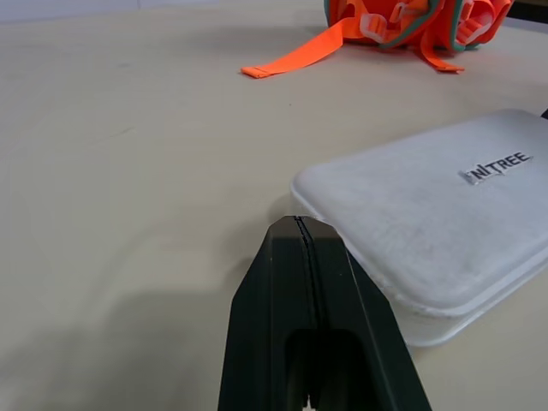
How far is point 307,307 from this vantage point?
60 mm

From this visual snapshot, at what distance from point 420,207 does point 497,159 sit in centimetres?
6.5

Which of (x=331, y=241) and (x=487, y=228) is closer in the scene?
(x=331, y=241)

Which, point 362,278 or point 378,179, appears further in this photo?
point 378,179

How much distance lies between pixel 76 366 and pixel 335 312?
3.80 inches

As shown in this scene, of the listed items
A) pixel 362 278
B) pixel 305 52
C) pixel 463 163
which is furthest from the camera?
pixel 305 52

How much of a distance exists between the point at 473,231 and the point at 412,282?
0.124 ft

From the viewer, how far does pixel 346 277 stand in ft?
0.217

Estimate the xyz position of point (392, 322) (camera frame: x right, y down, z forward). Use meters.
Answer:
(0.022, 0.021, 0.061)

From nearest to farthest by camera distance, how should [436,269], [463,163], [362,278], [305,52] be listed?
[362,278]
[436,269]
[463,163]
[305,52]

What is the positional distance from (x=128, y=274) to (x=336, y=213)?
0.088 metres

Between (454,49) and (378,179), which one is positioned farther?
(454,49)

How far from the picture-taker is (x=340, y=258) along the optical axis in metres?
0.070

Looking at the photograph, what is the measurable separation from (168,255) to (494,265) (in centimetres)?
12.2

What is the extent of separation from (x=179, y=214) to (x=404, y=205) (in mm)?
103

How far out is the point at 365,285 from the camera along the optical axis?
0.067m

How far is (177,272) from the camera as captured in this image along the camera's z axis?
13.9 centimetres

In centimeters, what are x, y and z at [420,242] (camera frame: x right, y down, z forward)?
(4.8, 1.2, 11.0)

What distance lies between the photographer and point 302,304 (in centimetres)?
6.1

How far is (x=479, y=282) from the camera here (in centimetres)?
10.1

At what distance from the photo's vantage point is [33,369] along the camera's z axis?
0.355 ft

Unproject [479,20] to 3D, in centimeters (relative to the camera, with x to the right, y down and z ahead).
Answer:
(23.5, -21.5, 38.2)

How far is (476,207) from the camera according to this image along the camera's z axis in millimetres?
128
